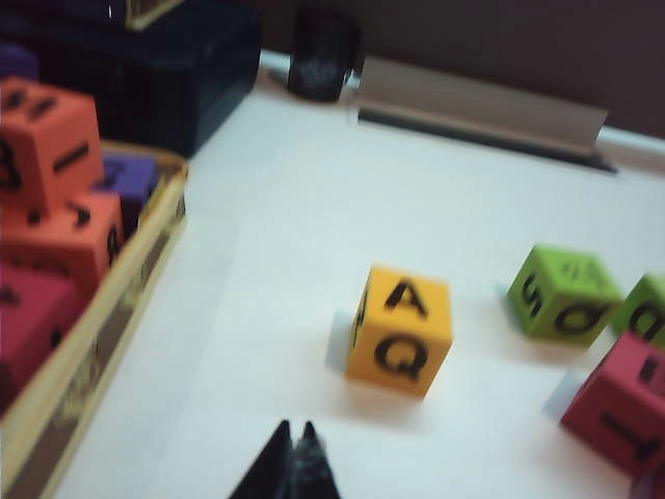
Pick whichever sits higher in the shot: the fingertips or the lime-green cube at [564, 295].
the lime-green cube at [564, 295]

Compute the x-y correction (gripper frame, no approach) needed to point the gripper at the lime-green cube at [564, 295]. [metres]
0.160 m to the right and 0.104 m down

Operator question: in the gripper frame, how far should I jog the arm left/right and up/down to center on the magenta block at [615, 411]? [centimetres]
16.2 cm to the right and 12.9 cm down

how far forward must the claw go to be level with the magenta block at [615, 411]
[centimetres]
12.7 cm

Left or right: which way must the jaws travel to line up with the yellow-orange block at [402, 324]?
right

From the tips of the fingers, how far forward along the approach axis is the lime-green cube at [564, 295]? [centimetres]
20.5 cm

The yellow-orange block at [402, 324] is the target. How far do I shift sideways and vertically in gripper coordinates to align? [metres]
0.041 m to the right and 0.082 m down

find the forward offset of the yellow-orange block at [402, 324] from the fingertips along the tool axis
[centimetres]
14.2 cm

